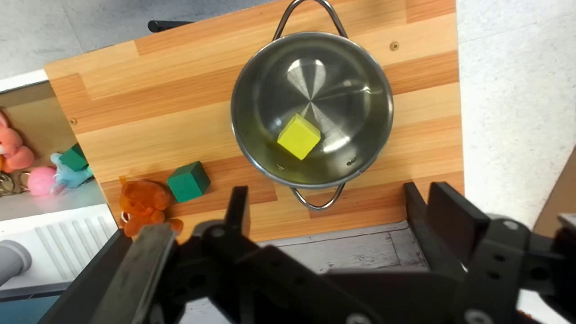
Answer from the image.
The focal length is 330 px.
### How far should the jaws open to grab the yellow block at (299,136)? I need it in metres. Number only.
0.032

### How wide do my fingers need to spread to hold the green cube at (188,181)? I need it in metres. Number only.
0.038

### Say how far the yellow block at (299,136) is from the green cube at (188,181). I need it in metres. Number only.
0.122

